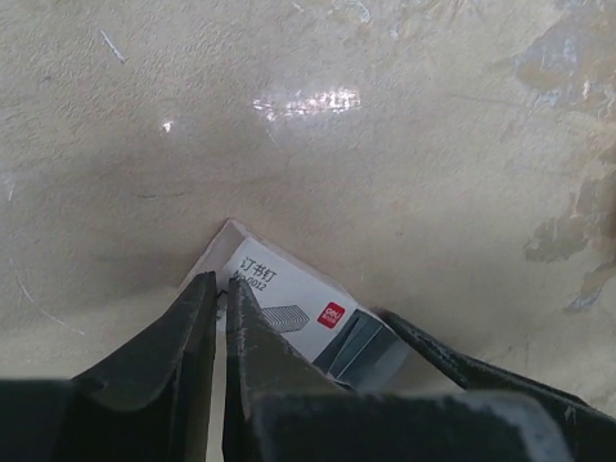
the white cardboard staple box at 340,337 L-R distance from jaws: right 1.6in
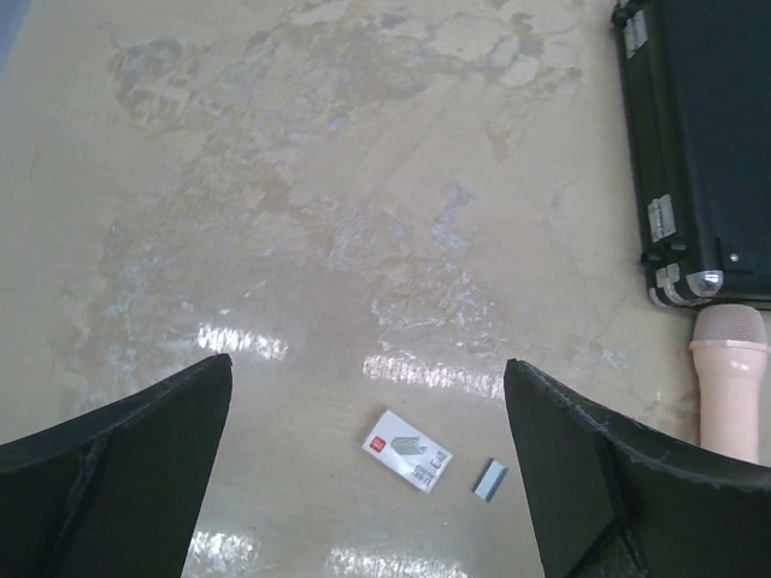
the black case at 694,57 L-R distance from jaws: right 9.7in
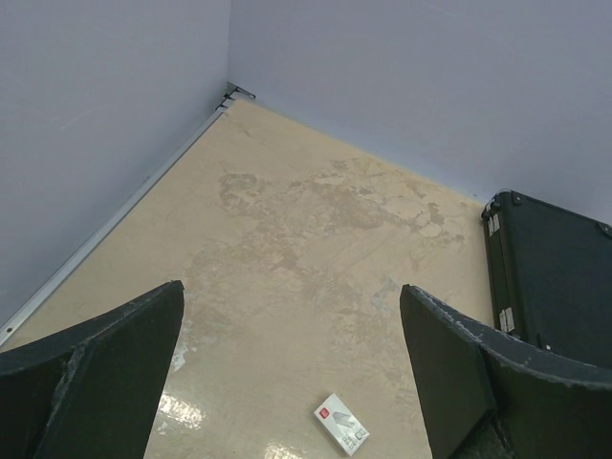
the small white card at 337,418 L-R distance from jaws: right 1.3in
